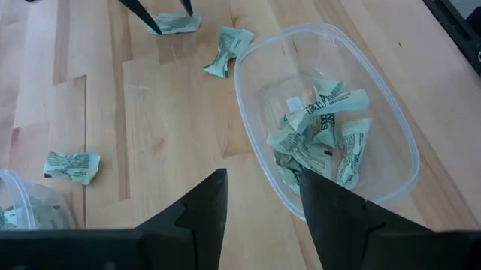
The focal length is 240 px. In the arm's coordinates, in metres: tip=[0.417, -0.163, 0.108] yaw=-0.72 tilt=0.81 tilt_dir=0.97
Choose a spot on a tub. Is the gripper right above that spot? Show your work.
Tub: pixel (397, 128)
Spot straight below the gripper: (270, 212)
Error right in the picture ≈ 0.108 m
Error up in the picture ≈ 0.062 m
Picture right, in the arm's axes = (cos(yaw), sin(yaw)) = (cos(-0.72), sin(-0.72)) = (0.752, -0.659)
Picture up, in the arm's axes = (-sin(yaw), cos(yaw)) = (0.659, 0.752)
Move = error right × picture right + error up × picture up = 0.108 × (0.752, -0.659) + 0.062 × (0.659, 0.752) = (0.122, -0.025) m
Goal = tip + move = (0.417, -0.163) + (0.122, -0.025) = (0.539, -0.188) m
Distance to move = √(0.122² + (-0.025)²) = 0.125 m
Lined up (within 0.02 m)? 0.125 ≥ 0.02, so no
